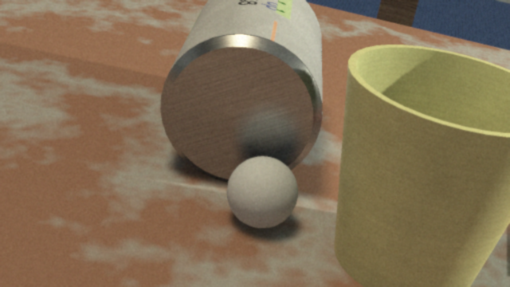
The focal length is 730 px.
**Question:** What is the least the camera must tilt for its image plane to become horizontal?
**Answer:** approximately 63 deg

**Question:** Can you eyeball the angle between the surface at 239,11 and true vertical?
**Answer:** approximately 76 deg

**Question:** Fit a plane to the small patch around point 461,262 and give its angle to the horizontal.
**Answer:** approximately 81 deg

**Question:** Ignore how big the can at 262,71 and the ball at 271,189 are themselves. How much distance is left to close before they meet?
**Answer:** approximately 0.4 inches

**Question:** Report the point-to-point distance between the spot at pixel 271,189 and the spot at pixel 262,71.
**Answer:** approximately 2.1 inches

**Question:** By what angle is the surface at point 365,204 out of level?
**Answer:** approximately 81 deg

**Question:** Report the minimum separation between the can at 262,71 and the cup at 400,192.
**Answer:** approximately 0.9 inches

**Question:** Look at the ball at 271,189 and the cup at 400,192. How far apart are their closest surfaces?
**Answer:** approximately 0.7 inches

